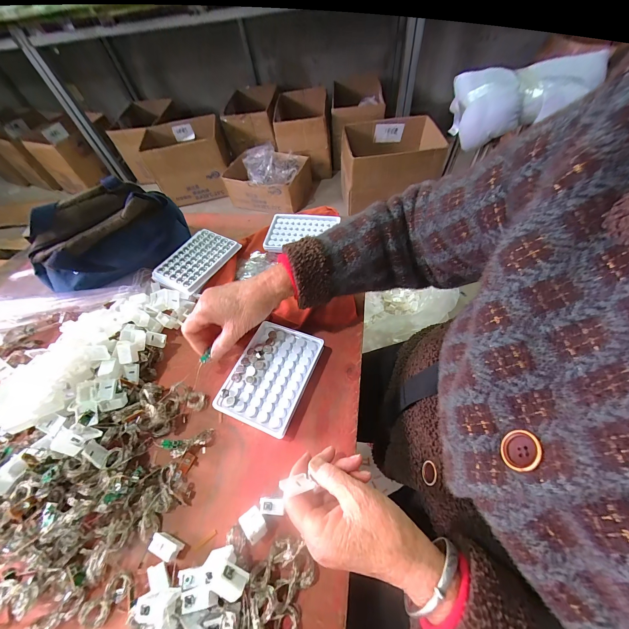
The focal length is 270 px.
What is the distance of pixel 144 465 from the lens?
12.17 inches

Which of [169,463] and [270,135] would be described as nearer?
[169,463]

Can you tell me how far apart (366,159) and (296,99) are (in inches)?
22.38

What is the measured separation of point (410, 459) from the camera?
328 millimetres

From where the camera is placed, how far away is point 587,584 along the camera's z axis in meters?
0.152

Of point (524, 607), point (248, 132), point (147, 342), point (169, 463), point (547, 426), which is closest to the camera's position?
point (547, 426)

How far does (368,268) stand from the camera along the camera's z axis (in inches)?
13.09

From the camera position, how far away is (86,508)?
10.19 inches

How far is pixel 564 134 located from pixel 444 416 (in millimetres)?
221

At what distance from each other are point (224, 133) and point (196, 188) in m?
0.301

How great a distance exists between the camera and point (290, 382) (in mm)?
336

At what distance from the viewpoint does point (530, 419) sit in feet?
0.549

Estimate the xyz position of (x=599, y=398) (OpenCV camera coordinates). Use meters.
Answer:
(0.147, 0.043, 0.140)

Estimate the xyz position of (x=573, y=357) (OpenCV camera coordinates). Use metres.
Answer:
(0.153, 0.025, 0.161)

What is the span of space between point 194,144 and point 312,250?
4.101 feet

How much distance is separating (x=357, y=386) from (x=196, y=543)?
0.767 feet

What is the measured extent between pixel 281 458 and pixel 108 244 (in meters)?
0.425

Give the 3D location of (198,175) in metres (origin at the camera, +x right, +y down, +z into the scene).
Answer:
(-0.596, -0.713, 1.395)

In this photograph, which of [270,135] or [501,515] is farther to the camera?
[270,135]

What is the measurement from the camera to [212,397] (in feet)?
1.161

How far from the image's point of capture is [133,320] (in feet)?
1.283

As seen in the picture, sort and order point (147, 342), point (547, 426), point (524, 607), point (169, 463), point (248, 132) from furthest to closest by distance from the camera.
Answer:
point (248, 132) → point (147, 342) → point (169, 463) → point (524, 607) → point (547, 426)

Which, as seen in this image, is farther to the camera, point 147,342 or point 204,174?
point 204,174
